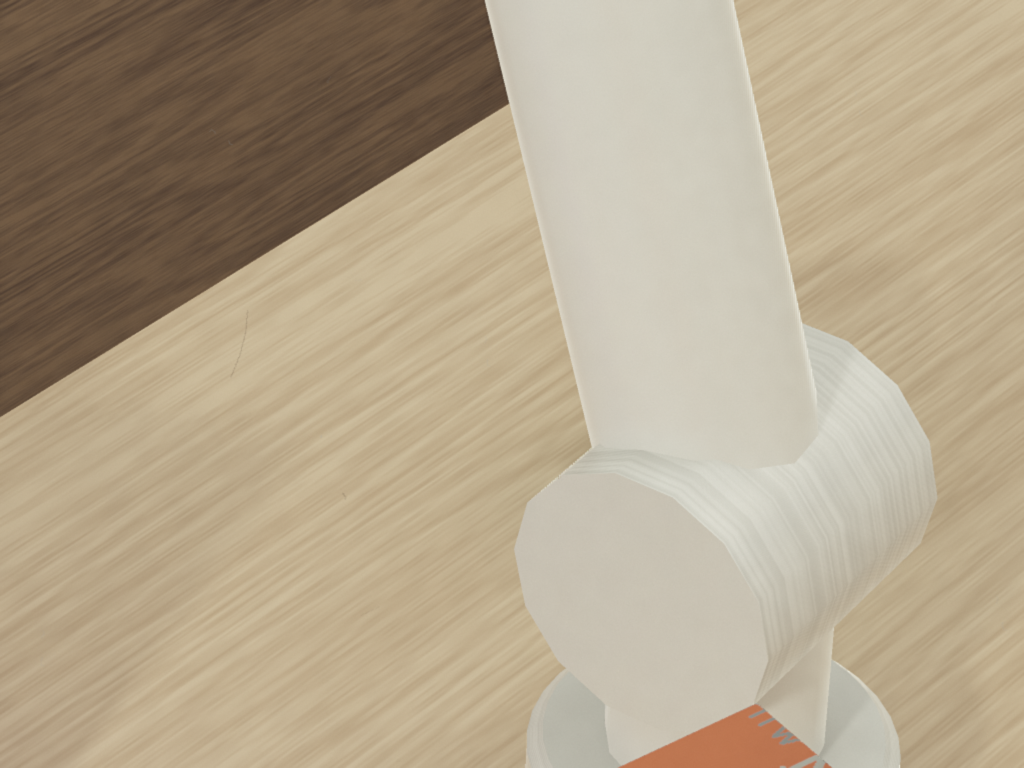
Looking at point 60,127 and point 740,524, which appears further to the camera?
point 60,127

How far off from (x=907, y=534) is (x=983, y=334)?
249mm

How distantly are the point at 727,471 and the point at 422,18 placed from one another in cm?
82.0

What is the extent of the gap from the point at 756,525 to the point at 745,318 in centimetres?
4.8

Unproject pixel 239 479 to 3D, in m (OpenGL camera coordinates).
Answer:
(-0.077, -0.027, -1.242)

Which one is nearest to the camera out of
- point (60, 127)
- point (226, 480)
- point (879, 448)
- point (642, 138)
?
point (642, 138)

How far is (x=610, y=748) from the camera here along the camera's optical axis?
1095 millimetres

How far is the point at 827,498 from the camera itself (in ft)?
3.403

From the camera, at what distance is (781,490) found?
3.372ft

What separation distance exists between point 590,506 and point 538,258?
12.26 inches

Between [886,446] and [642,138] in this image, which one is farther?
[886,446]

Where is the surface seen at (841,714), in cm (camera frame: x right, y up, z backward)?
(8.4, -8.4, -111.0)

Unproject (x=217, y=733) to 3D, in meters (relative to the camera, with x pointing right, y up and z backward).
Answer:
(-0.077, -0.092, -1.152)

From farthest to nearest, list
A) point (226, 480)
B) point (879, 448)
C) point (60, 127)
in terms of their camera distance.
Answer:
point (60, 127)
point (226, 480)
point (879, 448)

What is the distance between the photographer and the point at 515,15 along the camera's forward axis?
98.6 centimetres

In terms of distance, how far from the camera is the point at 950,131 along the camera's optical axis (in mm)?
1399

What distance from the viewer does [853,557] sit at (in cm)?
104.5

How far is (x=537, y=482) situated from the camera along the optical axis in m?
1.244

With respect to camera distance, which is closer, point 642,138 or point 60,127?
point 642,138

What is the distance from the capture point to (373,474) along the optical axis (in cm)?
124.5

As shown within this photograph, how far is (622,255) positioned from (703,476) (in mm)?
57

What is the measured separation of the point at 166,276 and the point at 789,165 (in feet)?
1.434

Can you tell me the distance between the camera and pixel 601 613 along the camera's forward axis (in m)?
1.047
